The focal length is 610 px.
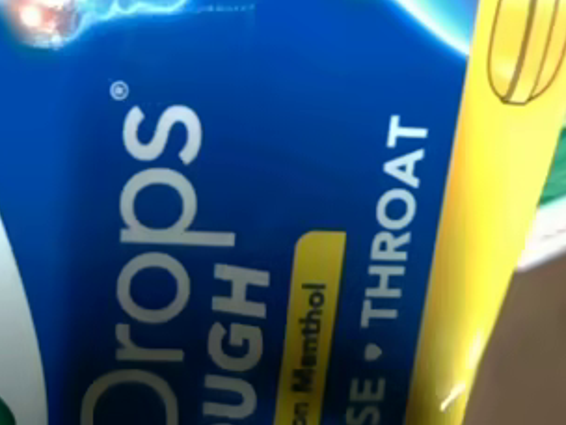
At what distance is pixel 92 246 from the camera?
5.9 centimetres

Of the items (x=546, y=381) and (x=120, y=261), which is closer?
(x=120, y=261)

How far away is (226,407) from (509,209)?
3.6 cm

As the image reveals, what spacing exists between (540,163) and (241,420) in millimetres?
41

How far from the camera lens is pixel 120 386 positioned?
6.2cm

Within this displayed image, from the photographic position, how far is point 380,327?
0.219ft

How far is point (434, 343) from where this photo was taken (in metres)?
0.068

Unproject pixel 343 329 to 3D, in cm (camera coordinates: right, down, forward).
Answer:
(0.6, 1.2, 6.6)

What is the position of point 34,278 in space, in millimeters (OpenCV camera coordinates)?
(-25, 7, 58)

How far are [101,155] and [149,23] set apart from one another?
13mm

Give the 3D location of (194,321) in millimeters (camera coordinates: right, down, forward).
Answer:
(-9, 11, 62)

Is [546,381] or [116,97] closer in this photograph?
[116,97]

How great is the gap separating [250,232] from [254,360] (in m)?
0.014

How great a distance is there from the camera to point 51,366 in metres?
0.060

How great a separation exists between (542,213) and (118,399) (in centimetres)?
14.5

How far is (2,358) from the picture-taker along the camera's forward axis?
0.059m

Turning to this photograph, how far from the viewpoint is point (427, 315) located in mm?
67

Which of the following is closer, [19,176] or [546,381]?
[19,176]

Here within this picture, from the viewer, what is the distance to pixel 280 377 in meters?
0.066

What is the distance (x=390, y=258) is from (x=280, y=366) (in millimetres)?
16

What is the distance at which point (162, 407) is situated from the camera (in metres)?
0.064
